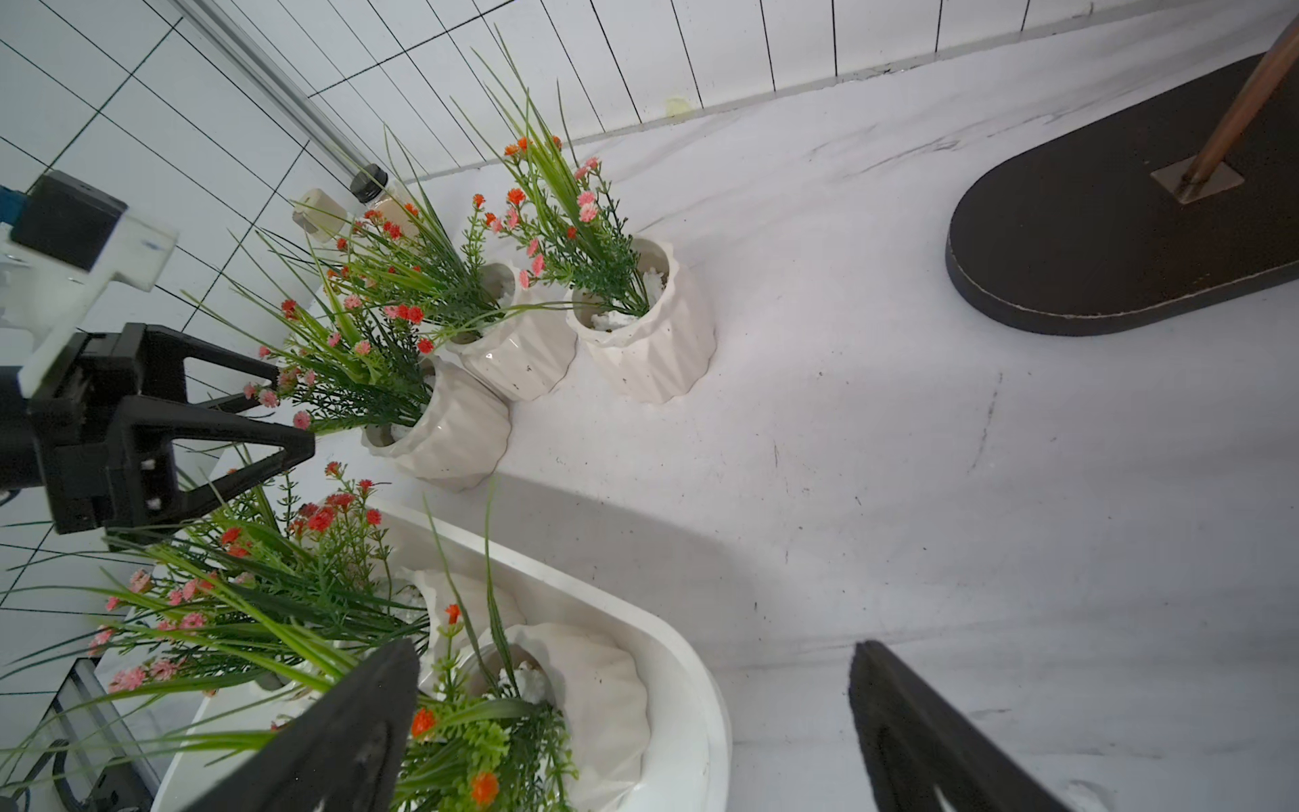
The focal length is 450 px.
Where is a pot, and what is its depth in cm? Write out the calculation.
Location: (651, 359)
Edges: (595, 361), (697, 287)
Span in pixels = √((697 − 595)² + (361 − 287)²) = 126 px
True span ≈ 8.2 cm
Depth = focal length × true span ÷ span in pixels = 450 × 8.2 ÷ 126 = 29.3 cm
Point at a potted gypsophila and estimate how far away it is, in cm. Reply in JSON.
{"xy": [638, 317], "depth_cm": 29.8}
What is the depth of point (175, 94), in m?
0.588
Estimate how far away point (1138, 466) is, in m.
0.211
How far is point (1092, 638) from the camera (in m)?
0.194
